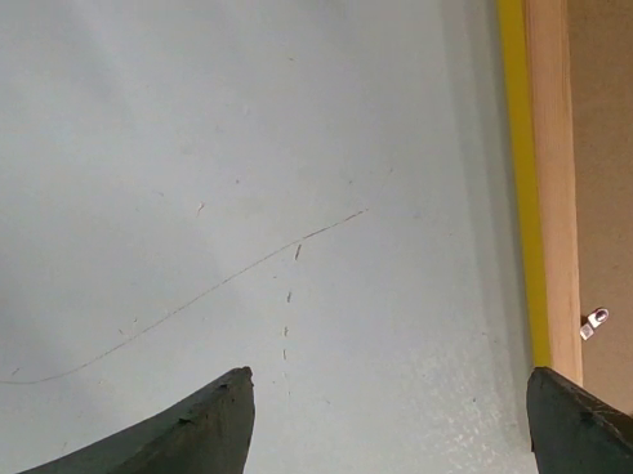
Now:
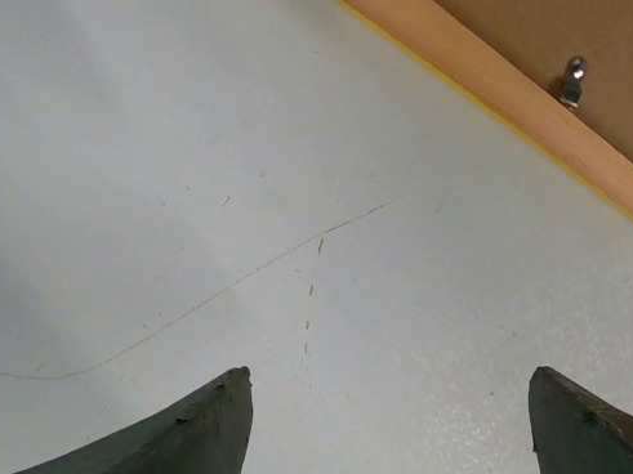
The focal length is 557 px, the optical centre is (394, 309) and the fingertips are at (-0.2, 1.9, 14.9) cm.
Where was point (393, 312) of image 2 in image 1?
[373, 318]
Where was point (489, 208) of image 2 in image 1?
[468, 215]
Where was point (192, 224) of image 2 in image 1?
[168, 230]
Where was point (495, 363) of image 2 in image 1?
[477, 370]
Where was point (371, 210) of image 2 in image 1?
[349, 217]
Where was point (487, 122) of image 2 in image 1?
[465, 129]
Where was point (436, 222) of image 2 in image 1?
[415, 229]
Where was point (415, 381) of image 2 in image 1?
[396, 388]
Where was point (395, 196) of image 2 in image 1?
[373, 203]
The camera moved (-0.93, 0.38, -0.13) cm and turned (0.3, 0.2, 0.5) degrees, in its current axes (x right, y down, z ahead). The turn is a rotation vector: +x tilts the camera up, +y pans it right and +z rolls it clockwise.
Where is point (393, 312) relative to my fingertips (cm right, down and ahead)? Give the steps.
Match in image 1: (373, 318)
Lens distortion: small
With the camera's turn undone = (373, 318) rotated by (-0.3, -0.2, -0.5) degrees = (371, 321)
Shift in x = 371 − 393 = -22 px
Pixels from centre = 371 − 394 = -23 px
Depth = (focal length × move right − pixels from centre × move ahead) / shift = (557 × (-0.93) − (-23) × (-0.13)) / (-22) = (-518.01 − 2.99) / (-22) = -521 / (-22) = 23.7 cm
Right of the camera = (x − centre x) × depth / focal length = (393 − 394) × 23.7 / 557 = 0.0 cm
Down from the camera = (y − centre y) × depth / focal length = (312 − 309) × 23.7 / 557 = 0.1 cm
Offset = (right, down, depth) − fingertips = (0.0, 0.1, 23.7) − (-0.2, 1.9, 14.9) = (0.2, -1.8, 8.8) cm
Between the fingers? no
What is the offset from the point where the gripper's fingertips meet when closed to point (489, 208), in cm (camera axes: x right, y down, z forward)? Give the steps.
Match in image 1: (468, 215)
Lens distortion: small
With the camera's turn undone = (468, 215) rotated by (-0.3, -0.2, -0.5) degrees = (465, 217)
Shift in x = 465 − 489 = -24 px
Pixels from centre = 465 − 394 = 71 px
Depth = (focal length × move right − pixels from centre × move ahead) / shift = (557 × (-0.93) − 71 × (-0.13)) / (-24) = (-518.01 − (-9.23)) / (-24) = -508.78 / (-24) = 21.2 cm
Right of the camera = (x − centre x) × depth / focal length = (489 − 394) × 21.2 / 557 = 3.6 cm
Down from the camera = (y − centre y) × depth / focal length = (208 − 309) × 21.2 / 557 = -3.8 cm
Offset = (right, down, depth) − fingertips = (3.6, -3.8, 21.2) − (-0.2, 1.9, 14.9) = (3.8, -5.7, 6.3) cm
Between the fingers? no
